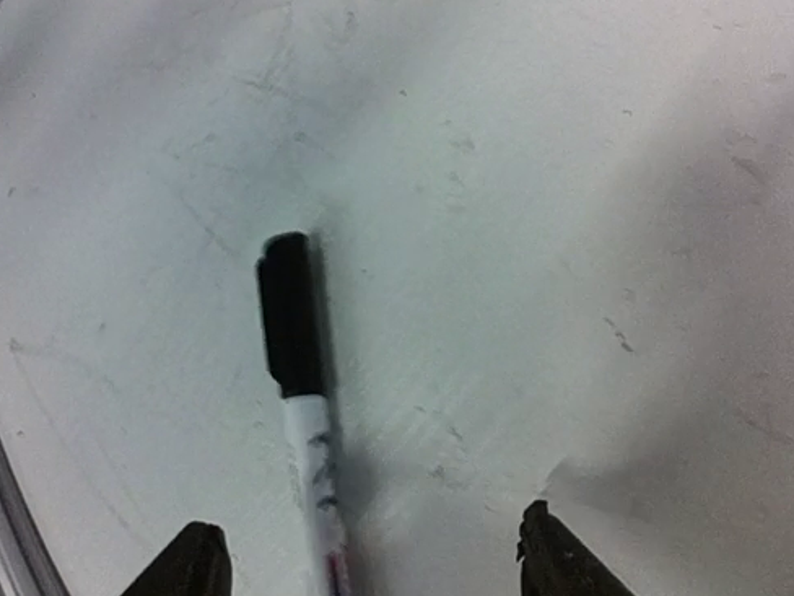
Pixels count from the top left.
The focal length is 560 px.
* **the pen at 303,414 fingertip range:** 4.7cm
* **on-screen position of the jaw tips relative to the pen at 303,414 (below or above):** below
